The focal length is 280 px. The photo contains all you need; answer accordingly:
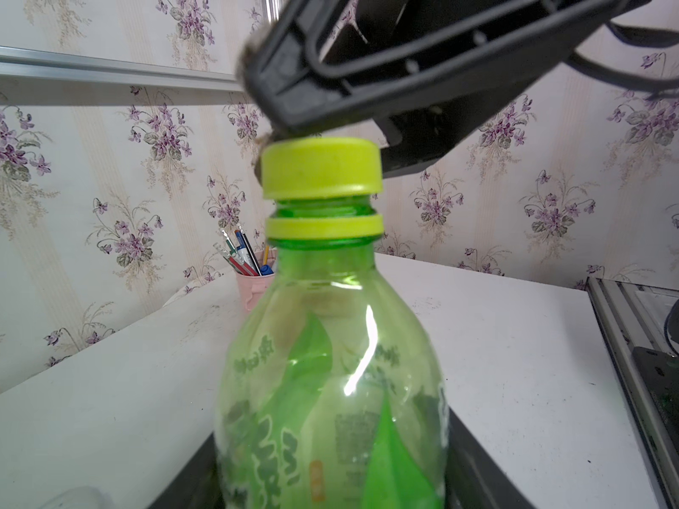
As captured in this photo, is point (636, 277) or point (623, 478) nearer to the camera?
point (623, 478)

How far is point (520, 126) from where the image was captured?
56.0 cm

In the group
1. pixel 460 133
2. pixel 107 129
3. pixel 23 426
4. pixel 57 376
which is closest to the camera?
pixel 460 133

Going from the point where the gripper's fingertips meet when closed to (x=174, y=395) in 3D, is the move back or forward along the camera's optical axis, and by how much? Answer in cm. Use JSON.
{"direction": "forward", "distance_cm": 27.2}

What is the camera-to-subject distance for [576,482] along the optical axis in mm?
263

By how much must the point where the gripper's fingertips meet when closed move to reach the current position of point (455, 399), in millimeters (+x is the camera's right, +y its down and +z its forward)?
(139, 113, 248)

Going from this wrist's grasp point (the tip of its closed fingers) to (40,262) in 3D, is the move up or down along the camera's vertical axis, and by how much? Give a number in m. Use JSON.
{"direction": "up", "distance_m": 0.039}

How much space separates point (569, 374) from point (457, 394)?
0.512 ft

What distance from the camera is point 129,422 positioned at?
337 mm

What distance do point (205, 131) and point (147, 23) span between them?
18.6 cm

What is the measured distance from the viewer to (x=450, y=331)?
0.455 metres

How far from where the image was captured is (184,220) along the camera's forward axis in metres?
0.614

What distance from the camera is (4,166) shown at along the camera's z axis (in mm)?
385

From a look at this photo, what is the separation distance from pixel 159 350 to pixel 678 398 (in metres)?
0.662

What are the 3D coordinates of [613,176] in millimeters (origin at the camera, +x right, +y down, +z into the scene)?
(502, -134, 516)

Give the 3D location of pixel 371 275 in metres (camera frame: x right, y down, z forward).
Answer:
(0.008, 0.005, 0.076)

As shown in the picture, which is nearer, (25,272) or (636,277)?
(25,272)

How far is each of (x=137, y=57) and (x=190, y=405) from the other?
55.0 centimetres

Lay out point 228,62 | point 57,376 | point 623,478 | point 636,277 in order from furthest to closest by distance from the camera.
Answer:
1. point 228,62
2. point 636,277
3. point 57,376
4. point 623,478

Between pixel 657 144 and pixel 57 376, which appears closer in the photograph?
pixel 57 376

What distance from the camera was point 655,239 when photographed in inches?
20.29

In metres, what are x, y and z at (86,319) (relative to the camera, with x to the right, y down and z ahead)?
(-0.421, 0.101, 0.479)

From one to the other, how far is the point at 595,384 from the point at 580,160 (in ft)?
1.267

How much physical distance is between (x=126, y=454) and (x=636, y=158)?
84.5cm

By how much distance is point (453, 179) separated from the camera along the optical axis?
655 mm

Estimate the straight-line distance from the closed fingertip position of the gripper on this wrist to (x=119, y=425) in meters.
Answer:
0.375

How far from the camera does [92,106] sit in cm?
45.8
